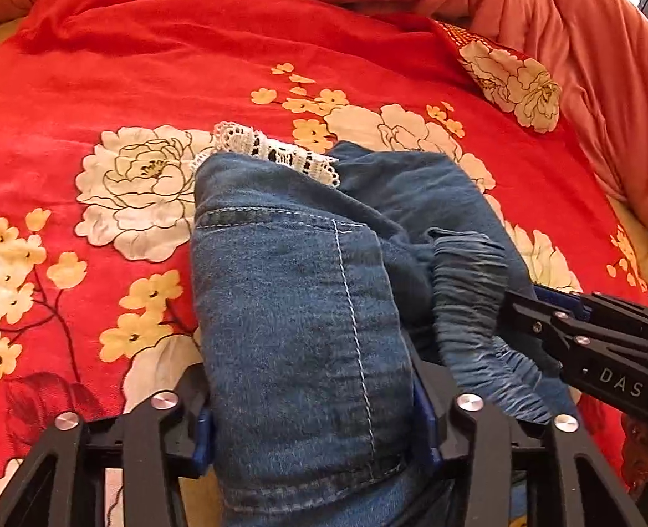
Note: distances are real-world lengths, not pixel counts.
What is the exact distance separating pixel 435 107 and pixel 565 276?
0.698 ft

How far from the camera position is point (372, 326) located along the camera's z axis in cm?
9.0

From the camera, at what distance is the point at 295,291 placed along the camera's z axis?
0.091m

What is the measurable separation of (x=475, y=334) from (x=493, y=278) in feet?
0.077

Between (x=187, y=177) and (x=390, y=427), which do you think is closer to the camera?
(x=390, y=427)

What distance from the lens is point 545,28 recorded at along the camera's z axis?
1.161 feet

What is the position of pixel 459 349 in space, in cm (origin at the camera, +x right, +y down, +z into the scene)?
(4.9, 3.1, 11.4)

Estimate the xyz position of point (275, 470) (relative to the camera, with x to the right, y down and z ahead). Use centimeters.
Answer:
(-1.2, 5.1, 7.3)

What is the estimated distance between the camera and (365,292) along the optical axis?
95 mm

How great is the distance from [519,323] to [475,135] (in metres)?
0.258

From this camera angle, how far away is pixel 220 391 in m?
0.079

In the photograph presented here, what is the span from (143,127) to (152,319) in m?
0.139

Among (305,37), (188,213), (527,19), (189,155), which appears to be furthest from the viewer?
(527,19)

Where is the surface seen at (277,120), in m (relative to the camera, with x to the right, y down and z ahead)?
(-0.034, -0.105, 0.236)

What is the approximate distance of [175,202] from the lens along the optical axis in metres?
0.172

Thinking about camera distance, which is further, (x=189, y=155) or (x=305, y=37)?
(x=305, y=37)

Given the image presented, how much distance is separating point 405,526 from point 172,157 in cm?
21.5

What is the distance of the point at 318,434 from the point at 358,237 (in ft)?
0.188

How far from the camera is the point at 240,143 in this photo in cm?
14.9

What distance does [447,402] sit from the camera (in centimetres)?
7.9

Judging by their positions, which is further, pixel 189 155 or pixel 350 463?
pixel 189 155

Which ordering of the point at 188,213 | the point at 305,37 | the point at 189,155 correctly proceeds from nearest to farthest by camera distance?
the point at 188,213, the point at 189,155, the point at 305,37

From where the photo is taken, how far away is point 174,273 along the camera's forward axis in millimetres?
150
